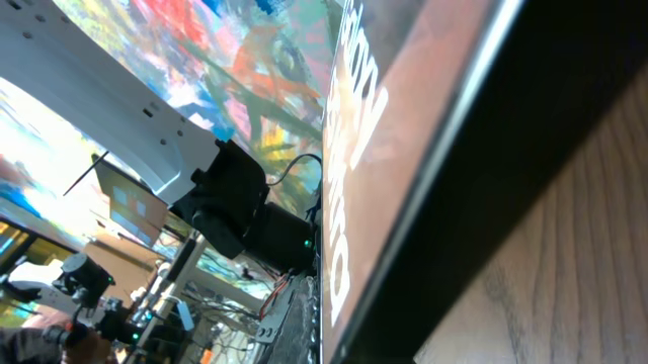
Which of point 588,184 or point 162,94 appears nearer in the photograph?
point 588,184

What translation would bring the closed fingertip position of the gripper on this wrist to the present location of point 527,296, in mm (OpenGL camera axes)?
(105, -24, -70)

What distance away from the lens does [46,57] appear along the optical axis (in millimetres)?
230

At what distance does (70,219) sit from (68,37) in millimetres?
3999

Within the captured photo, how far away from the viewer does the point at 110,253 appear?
12.200 feet

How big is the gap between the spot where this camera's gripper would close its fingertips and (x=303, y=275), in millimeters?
253

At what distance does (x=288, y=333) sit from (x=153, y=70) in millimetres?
1127

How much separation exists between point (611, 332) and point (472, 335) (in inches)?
2.48

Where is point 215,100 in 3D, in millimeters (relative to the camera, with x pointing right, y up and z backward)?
(-372, 281, -1151)

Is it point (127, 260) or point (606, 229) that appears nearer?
point (606, 229)

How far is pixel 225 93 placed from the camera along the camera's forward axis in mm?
1104

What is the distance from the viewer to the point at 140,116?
0.269m

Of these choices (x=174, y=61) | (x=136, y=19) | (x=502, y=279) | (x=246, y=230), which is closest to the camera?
(x=502, y=279)

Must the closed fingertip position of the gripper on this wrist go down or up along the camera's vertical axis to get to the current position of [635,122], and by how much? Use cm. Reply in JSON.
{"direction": "up", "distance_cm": 6.4}

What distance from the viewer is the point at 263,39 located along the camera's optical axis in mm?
880

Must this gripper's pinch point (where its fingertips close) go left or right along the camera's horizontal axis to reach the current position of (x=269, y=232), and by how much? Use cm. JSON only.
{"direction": "left", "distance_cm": 5.3}

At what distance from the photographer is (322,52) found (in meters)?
0.851

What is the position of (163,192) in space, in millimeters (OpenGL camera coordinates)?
(-140, -11, -290)

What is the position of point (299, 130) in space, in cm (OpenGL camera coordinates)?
(-7.5, 17.1, -113.5)

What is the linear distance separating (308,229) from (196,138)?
147 mm

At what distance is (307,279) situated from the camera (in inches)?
13.01

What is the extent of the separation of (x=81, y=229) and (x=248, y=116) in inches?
134.98

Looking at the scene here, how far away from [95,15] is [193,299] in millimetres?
1064

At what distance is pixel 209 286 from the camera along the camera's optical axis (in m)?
1.441

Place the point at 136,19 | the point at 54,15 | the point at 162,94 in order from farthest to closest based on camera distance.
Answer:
the point at 162,94 → the point at 136,19 → the point at 54,15

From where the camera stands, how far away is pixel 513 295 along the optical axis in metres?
0.171

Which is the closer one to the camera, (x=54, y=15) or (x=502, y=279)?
(x=502, y=279)
